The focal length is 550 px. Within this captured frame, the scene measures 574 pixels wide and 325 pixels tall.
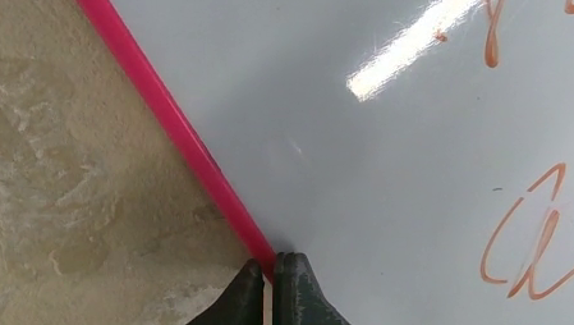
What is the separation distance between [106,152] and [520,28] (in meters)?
0.104

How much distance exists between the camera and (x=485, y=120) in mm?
143

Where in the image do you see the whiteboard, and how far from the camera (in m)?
(333, 183), 0.143 m

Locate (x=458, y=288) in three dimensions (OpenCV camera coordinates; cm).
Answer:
(5.3, 3.9, 16.7)

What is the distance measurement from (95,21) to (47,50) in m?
0.012

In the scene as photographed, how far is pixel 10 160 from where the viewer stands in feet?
0.412

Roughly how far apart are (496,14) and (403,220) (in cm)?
5.9

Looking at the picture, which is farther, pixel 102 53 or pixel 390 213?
pixel 390 213

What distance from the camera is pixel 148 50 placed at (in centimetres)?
12.1

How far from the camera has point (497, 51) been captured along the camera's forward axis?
5.34 inches

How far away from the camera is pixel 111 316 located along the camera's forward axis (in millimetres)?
148

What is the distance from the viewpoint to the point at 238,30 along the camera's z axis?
123 mm

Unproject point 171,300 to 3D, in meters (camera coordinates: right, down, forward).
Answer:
(-0.031, 0.037, 0.149)

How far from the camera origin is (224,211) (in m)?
0.141

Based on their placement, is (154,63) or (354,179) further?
(354,179)

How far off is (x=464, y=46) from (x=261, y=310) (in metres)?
0.079

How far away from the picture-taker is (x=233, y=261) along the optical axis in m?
0.149

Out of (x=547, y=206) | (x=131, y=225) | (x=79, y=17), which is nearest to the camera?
(x=79, y=17)
